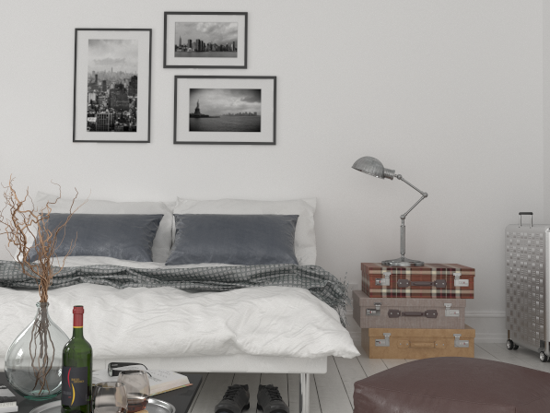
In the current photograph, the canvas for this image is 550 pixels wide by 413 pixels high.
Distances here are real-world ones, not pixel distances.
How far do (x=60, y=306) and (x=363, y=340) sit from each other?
8.07 ft

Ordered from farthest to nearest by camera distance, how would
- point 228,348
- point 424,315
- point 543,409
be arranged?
point 424,315
point 228,348
point 543,409

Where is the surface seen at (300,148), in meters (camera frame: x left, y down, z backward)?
(-0.18, -0.41, -5.74)

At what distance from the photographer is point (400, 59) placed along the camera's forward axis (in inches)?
226

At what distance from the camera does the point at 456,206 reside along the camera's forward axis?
5.73 metres

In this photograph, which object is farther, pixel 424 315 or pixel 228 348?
pixel 424 315

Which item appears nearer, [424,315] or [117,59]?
[424,315]

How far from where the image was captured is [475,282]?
5722mm

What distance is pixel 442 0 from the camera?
574 centimetres

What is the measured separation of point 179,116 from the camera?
574cm

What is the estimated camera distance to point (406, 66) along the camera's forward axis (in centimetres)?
574

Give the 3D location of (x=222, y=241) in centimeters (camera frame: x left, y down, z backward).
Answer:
(32, 22, -506)

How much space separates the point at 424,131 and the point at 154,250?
2.05m

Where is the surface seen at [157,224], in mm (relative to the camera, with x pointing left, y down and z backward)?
(771, 117, -5341)

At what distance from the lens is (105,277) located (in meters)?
3.87

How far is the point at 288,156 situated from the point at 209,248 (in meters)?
1.05

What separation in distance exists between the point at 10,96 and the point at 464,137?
3219 mm

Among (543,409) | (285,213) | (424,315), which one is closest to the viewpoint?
(543,409)

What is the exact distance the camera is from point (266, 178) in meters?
5.73

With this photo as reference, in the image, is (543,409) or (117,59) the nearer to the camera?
(543,409)

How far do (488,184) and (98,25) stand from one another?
9.77ft

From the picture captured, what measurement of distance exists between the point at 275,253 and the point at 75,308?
113 inches

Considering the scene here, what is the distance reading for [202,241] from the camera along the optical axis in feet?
16.6
